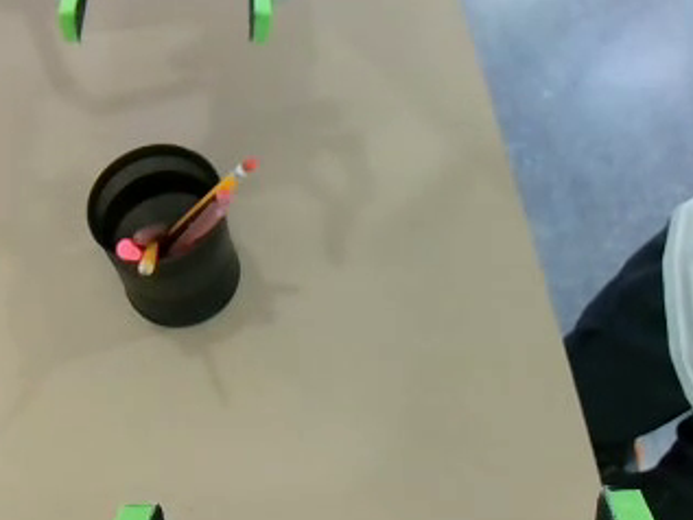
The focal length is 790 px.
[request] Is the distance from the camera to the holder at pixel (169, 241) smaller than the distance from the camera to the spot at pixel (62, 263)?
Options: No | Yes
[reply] Yes
